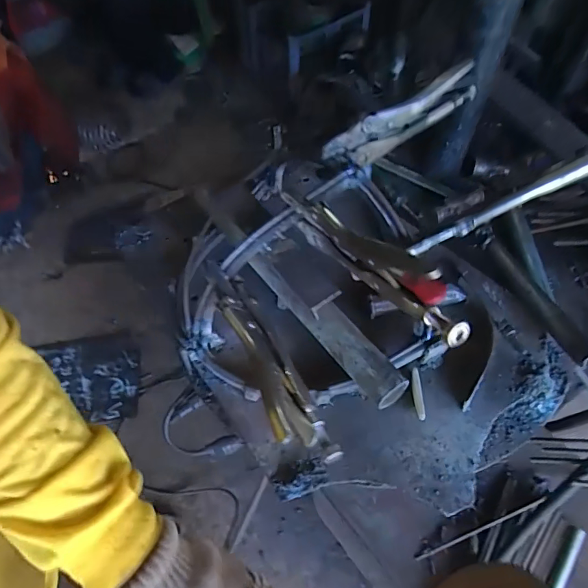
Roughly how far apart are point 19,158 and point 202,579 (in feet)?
5.037

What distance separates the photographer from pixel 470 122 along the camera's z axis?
0.516m

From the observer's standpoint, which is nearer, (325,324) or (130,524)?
(130,524)

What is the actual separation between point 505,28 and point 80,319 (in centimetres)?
133.8

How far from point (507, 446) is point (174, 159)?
5.688 ft

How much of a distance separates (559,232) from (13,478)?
0.541 metres

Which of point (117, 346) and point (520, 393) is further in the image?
point (117, 346)

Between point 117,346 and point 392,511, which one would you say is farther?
point 117,346

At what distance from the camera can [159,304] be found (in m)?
1.396

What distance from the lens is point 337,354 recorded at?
0.390 meters

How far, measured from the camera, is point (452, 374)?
41.8 cm

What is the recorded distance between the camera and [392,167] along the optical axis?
598 millimetres

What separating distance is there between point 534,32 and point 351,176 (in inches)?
72.81

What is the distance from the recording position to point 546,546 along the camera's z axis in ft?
1.975

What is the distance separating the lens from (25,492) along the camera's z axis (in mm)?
264

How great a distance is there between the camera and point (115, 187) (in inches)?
67.16

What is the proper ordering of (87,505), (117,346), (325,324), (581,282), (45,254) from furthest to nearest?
(45,254) > (117,346) > (581,282) > (325,324) > (87,505)

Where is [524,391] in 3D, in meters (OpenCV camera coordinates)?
(0.203, 0.086, 0.408)

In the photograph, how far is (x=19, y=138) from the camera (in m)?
1.417

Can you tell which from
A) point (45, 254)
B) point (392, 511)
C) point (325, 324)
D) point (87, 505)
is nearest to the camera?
point (87, 505)

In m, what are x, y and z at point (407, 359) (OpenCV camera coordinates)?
(0.100, 0.058, 0.408)

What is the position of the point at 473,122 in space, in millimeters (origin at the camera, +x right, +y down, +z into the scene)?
(199, -189, 519)

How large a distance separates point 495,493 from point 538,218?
1.281 ft
